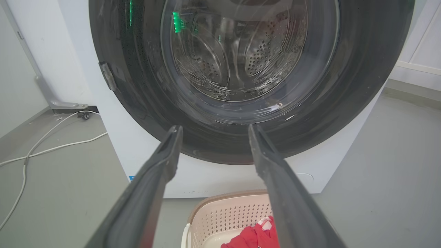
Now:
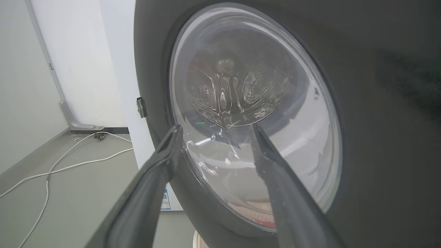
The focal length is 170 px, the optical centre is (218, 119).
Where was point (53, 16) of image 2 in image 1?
out of view
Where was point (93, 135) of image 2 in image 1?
[76, 115]
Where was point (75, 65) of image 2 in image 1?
[48, 33]
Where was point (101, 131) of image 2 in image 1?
[85, 110]
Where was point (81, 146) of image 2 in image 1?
[63, 126]
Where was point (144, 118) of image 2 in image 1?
[115, 89]
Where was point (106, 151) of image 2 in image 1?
[91, 131]
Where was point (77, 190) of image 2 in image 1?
[57, 175]
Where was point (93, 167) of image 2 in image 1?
[76, 149]
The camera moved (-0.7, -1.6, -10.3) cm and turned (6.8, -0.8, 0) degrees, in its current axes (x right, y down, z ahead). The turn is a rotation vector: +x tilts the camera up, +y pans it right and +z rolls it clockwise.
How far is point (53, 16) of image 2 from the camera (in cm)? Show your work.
In image 1: out of view, so can't triangulate
Depth by eye ≈ 80.3 cm
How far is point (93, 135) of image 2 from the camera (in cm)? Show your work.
In image 1: (76, 115)
Lens distortion: small
Without the rotation = (76, 115) rotated by (-6.8, 0.8, 0) degrees = (79, 135)
Disparity in x = 79 - 93 = -14 px
Pixels from centre = 79 - 218 = -139 px
Depth = (focal length × move right - pixels from centre × move ahead) / disparity = (170 × (-0.7) - (-139) × (-10.3)) / (-14) = (-119 - 1431.7) / (-14) = -1550.7 / (-14) = 110.8 cm
